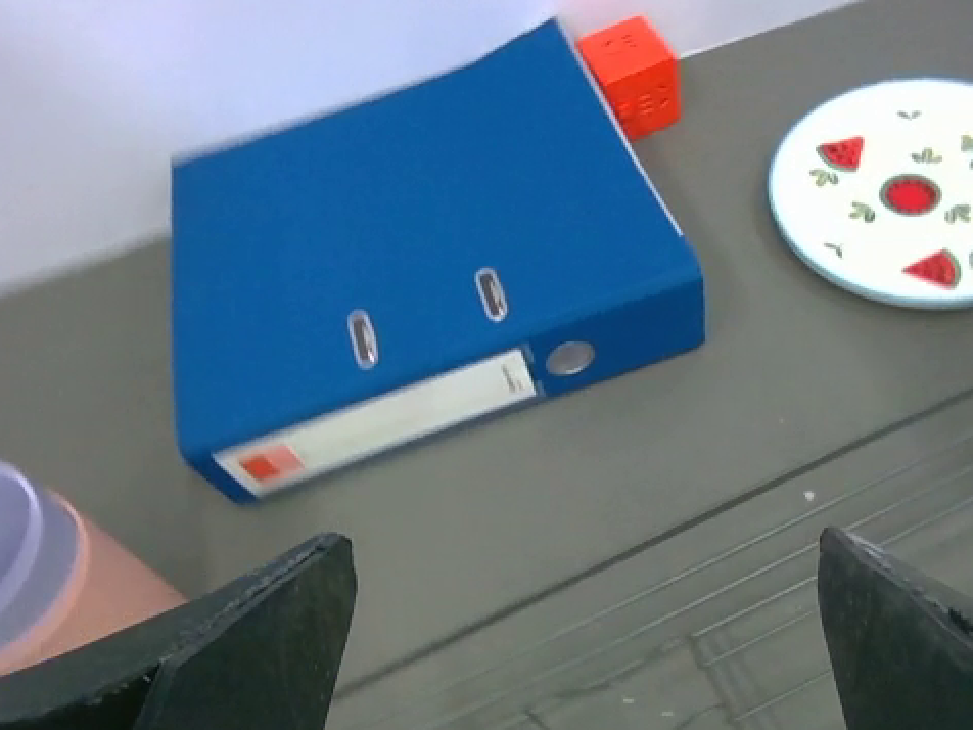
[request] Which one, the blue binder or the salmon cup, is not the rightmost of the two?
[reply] The salmon cup.
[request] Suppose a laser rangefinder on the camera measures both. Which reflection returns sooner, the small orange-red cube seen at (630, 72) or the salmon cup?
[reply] The salmon cup.
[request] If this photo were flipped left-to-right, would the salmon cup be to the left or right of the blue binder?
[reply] Right.
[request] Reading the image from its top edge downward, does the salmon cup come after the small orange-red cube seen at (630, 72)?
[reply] Yes.
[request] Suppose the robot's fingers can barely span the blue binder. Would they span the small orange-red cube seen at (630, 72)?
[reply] Yes.
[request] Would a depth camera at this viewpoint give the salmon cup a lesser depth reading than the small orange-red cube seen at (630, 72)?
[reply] Yes.
